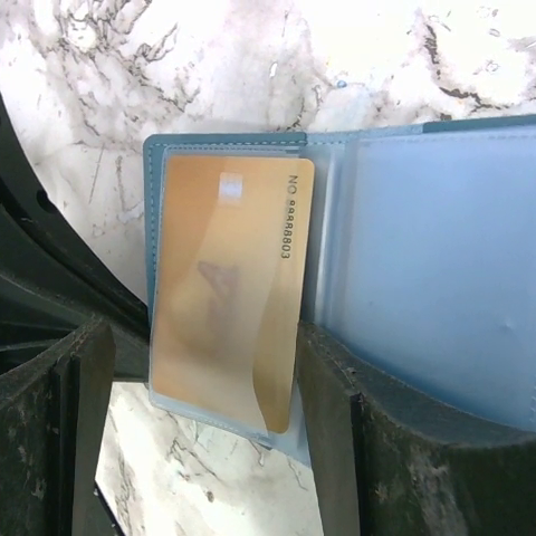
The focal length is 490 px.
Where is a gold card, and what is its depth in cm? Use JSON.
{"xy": [237, 198], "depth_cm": 14.8}
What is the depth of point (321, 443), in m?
0.11
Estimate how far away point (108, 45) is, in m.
0.23
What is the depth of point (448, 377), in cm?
11.2
